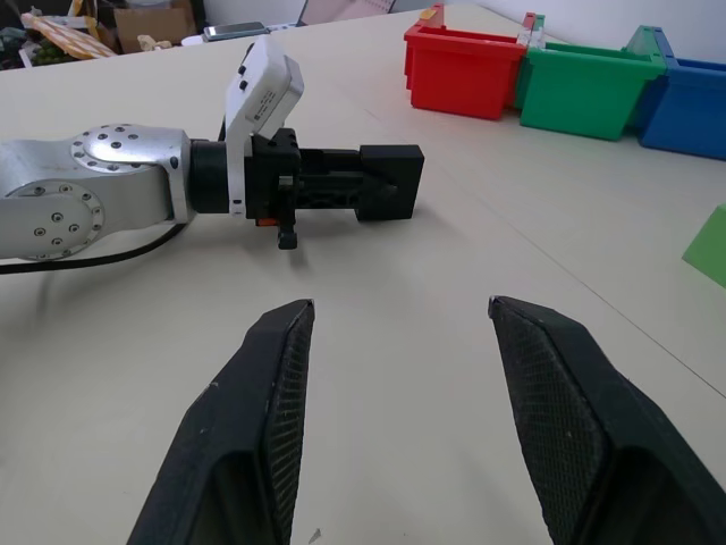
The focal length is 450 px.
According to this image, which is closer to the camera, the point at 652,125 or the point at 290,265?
the point at 290,265

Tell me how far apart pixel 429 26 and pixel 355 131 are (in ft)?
0.542

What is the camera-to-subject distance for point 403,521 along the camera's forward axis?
0.187m

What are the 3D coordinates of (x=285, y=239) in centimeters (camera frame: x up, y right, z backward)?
(2.1, -4.6, -28.7)

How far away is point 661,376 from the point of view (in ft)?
0.827

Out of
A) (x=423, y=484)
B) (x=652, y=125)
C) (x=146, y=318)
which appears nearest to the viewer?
(x=423, y=484)

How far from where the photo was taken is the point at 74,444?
0.691 feet

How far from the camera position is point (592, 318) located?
0.928 ft

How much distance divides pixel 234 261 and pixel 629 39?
0.657 meters

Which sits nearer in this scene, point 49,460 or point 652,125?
point 49,460

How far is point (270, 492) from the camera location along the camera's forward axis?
0.063m

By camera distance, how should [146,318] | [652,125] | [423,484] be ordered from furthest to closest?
[652,125], [146,318], [423,484]

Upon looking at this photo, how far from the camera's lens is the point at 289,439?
0.071 meters

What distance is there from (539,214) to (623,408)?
327 millimetres

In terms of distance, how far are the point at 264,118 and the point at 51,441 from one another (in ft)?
0.644

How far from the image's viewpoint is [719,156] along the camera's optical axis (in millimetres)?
448

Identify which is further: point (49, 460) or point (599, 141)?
point (599, 141)

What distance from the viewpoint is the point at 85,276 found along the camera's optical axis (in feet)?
0.944

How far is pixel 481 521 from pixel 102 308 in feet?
0.781

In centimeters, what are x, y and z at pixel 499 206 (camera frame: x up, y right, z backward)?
(5.4, 11.7, -36.7)

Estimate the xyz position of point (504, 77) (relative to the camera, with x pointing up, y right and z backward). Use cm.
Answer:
(20.7, 15.7, -47.3)

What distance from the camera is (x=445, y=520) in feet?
0.612

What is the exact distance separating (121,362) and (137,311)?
3.6 cm
